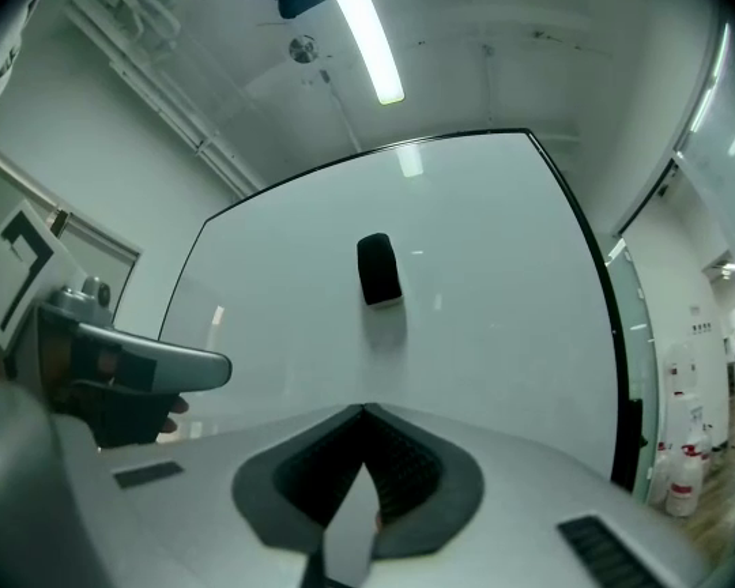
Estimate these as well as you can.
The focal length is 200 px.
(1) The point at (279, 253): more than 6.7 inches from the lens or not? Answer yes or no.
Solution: Yes.
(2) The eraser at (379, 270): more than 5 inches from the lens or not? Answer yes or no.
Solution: Yes.
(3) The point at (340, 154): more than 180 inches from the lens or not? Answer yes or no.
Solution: No.
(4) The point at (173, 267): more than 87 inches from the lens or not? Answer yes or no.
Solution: No.
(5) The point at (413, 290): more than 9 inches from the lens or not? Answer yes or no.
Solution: Yes.
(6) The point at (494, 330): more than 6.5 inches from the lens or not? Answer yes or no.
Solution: Yes.
